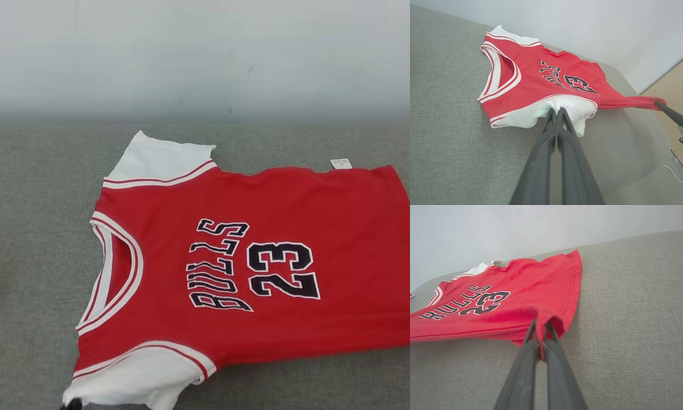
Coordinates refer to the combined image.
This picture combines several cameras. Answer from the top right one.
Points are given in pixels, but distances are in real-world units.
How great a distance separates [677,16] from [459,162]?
130.5 centimetres

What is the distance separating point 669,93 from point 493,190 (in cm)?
156.1

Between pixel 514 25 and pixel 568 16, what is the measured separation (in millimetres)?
259

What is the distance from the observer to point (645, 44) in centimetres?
91.5

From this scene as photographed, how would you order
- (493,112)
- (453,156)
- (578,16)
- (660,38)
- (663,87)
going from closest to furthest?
(453,156)
(493,112)
(578,16)
(660,38)
(663,87)

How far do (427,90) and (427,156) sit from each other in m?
0.105

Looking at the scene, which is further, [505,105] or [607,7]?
[607,7]

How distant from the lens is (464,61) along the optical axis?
11.31 inches

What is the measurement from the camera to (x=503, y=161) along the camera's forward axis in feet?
0.686

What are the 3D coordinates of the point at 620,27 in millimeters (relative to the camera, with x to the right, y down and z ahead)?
(424, -429, 771)

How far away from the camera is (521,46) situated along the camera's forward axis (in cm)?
41.3

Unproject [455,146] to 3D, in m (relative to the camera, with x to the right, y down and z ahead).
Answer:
(-0.125, 0.062, 0.195)

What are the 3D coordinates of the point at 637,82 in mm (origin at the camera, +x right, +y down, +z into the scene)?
(858, -189, 1246)

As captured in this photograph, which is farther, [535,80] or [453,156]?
[535,80]

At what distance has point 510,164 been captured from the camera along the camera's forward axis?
0.211 m

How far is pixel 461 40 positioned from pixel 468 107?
19.6 cm

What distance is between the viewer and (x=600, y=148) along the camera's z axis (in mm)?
308

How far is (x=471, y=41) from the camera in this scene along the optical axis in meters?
0.347

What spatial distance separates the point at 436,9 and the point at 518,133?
1.856 feet

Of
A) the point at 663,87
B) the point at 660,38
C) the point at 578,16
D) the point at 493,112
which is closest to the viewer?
the point at 493,112

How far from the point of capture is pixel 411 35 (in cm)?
28.2

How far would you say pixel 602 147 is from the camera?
312 millimetres

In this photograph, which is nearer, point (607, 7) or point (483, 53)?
point (483, 53)
